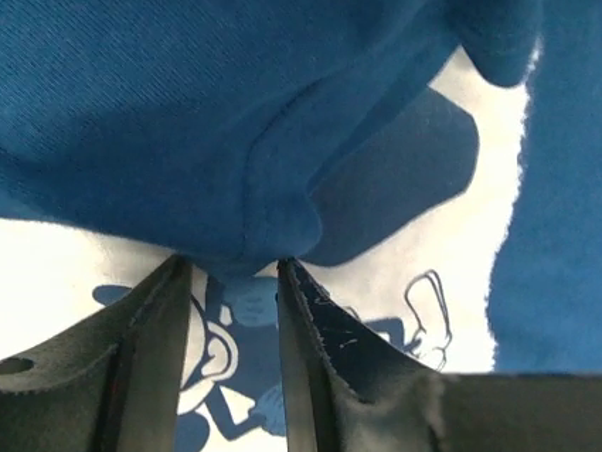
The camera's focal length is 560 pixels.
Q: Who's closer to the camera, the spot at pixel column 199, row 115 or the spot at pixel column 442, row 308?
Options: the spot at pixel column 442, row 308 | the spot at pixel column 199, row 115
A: the spot at pixel column 199, row 115
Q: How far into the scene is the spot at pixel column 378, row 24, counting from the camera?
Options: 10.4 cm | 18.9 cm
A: 10.4 cm
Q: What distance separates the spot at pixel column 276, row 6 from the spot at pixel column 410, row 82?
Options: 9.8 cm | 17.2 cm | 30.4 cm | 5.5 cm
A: 5.5 cm
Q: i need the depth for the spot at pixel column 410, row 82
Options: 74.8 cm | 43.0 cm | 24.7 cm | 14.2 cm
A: 14.2 cm
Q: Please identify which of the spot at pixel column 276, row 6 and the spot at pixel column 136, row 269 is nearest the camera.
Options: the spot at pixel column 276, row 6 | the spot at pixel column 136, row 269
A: the spot at pixel column 276, row 6
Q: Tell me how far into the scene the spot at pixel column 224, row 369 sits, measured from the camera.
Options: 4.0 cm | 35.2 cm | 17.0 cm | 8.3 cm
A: 17.0 cm
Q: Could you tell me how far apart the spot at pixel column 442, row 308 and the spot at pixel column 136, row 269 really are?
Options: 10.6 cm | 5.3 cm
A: 10.6 cm
